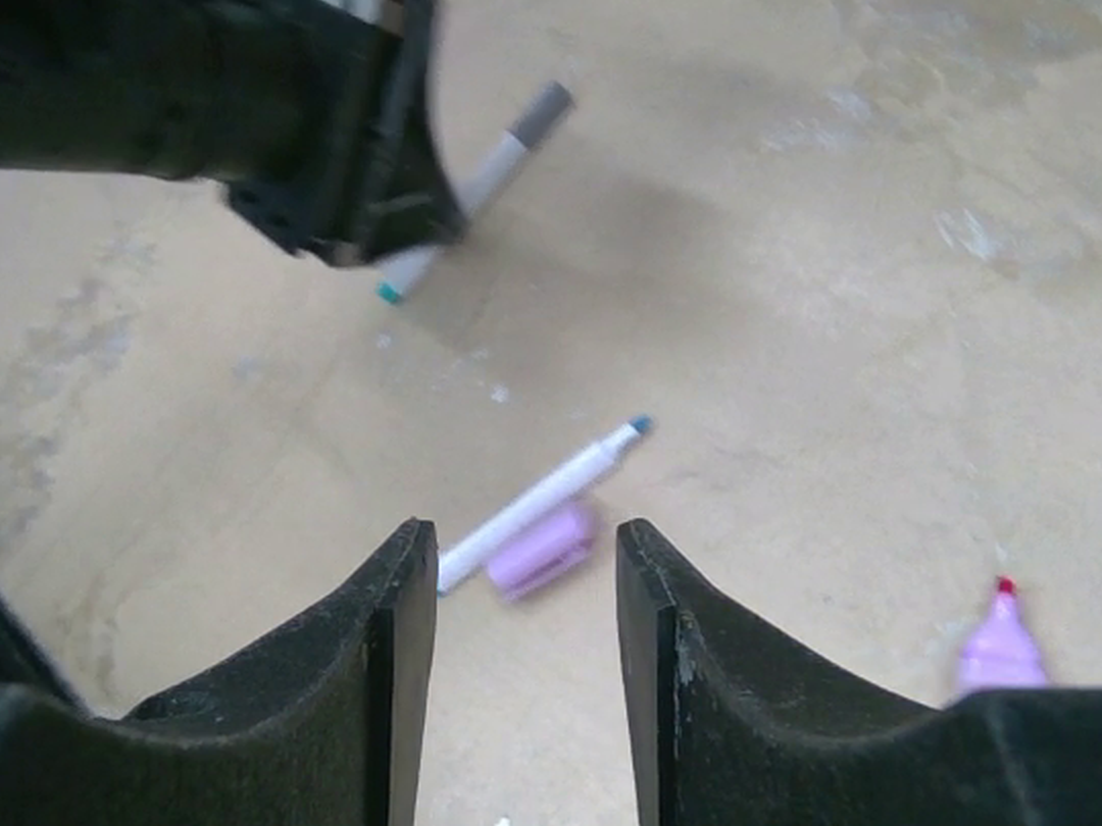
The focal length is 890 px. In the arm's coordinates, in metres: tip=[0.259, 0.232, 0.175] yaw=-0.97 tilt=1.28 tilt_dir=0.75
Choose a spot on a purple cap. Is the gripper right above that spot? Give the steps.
Purple cap: pixel (552, 545)
Spot straight below the gripper: (767, 646)
Offset right in the picture ≈ -0.068 m
Offset up in the picture ≈ 0.037 m
Picture right, in the arm's axes = (cos(yaw), sin(yaw)) = (cos(-0.97), sin(-0.97)) = (0.565, -0.825)
Picture up, in the arm's axes = (-sin(yaw), cos(yaw)) = (0.825, 0.565)
Move = offset right × picture right + offset up × picture up = -0.068 × (0.565, -0.825) + 0.037 × (0.825, 0.565) = (-0.008, 0.077) m
Goal = tip + move = (0.259, 0.232) + (-0.008, 0.077) = (0.251, 0.309) m
Length of the move = √((-0.008)² + 0.077²) = 0.077 m
Lined up (within 0.02 m)? 0.077 ≥ 0.02, so no
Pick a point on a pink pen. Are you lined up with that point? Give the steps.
Pink pen: pixel (1003, 657)
Spot straight below the gripper: (767, 646)
Offset right in the picture ≈ 0.068 m
Offset up in the picture ≈ -0.009 m
Picture right, in the arm's axes = (cos(yaw), sin(yaw)) = (cos(-0.97), sin(-0.97)) = (0.565, -0.825)
Picture up, in the arm's axes = (-sin(yaw), cos(yaw)) = (0.825, 0.565)
Move = offset right × picture right + offset up × picture up = 0.068 × (0.565, -0.825) + (-0.009) × (0.825, 0.565) = (0.031, -0.061) m
Goal = tip + move = (0.259, 0.232) + (0.031, -0.061) = (0.290, 0.171) m
Length of the move = √(0.031² + (-0.061)²) = 0.068 m
Lined up (within 0.02 m)? 0.068 ≥ 0.02, so no
